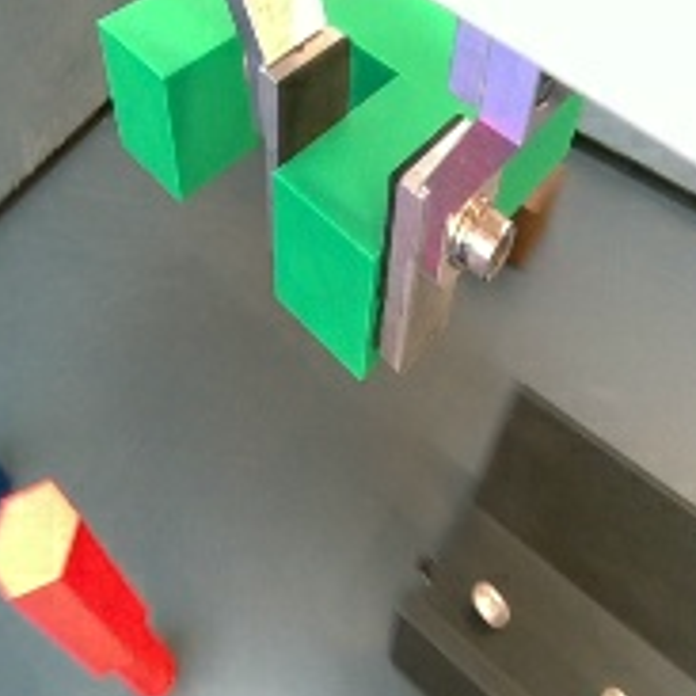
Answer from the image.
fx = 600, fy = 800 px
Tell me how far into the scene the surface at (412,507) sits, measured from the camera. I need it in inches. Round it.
10 inches
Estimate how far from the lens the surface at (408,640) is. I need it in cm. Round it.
19 centimetres
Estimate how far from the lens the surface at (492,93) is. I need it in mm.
110 millimetres
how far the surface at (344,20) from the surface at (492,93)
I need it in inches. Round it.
4 inches
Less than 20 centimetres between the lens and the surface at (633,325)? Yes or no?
No
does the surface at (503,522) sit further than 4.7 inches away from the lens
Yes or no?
Yes
